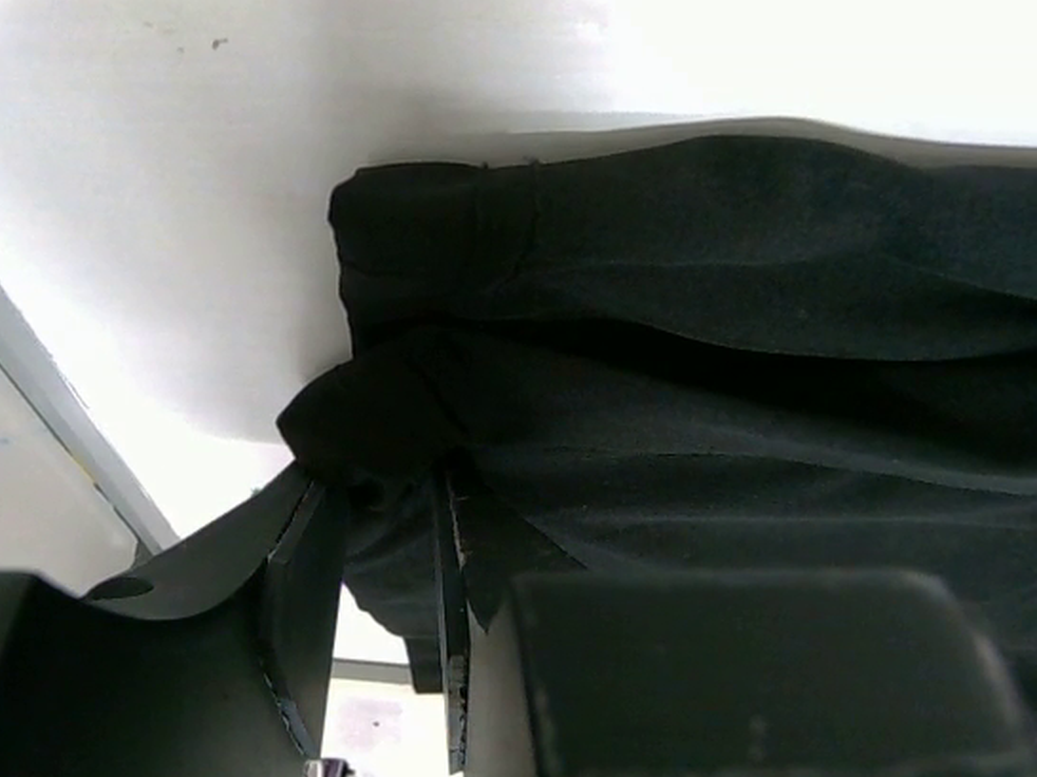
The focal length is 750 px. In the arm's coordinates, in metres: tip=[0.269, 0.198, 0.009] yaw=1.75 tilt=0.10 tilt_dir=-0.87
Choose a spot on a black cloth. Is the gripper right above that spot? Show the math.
Black cloth: pixel (715, 350)
Where the gripper would land: (388, 452)
Gap right in the picture ≈ 0.051 m
Gap up in the picture ≈ 0.042 m
Picture right, in the arm's axes = (cos(yaw), sin(yaw)) = (cos(1.75), sin(1.75)) = (-0.178, 0.984)
Picture up, in the arm's axes = (-sin(yaw), cos(yaw)) = (-0.984, -0.178)
Move = gap right × picture right + gap up × picture up = 0.051 × (-0.178, 0.984) + 0.042 × (-0.984, -0.178) = (-0.050, 0.043) m
Goal = tip + move = (0.269, 0.198) + (-0.050, 0.043) = (0.219, 0.241) m
Distance to move = √((-0.050)² + 0.043²) = 0.066 m
Lined up (within 0.02 m)? 0.066 ≥ 0.02, so no
